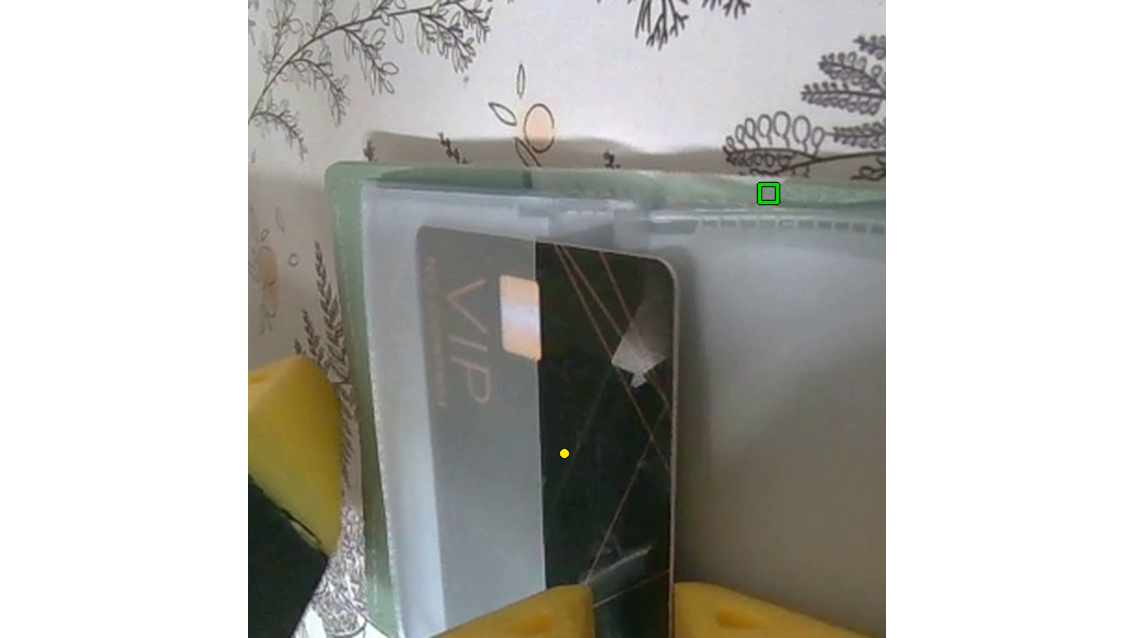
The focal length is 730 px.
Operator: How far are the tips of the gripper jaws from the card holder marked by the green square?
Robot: 5.5 centimetres.
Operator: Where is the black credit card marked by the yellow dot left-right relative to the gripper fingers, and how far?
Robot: 1.0 centimetres left.
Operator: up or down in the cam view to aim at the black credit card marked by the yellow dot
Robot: Up.
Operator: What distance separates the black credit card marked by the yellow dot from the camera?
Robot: 10.6 centimetres.
